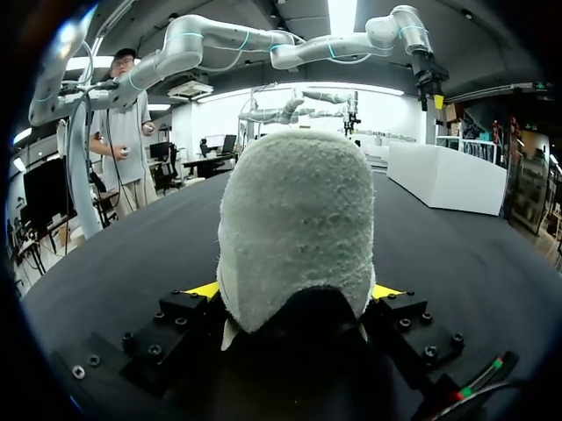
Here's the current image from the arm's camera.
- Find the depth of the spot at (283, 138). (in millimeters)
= 63
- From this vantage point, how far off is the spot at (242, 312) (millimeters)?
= 65
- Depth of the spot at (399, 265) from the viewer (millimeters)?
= 168
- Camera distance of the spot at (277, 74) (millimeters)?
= 3856
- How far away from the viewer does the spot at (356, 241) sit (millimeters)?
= 67
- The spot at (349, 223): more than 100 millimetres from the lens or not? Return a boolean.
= false
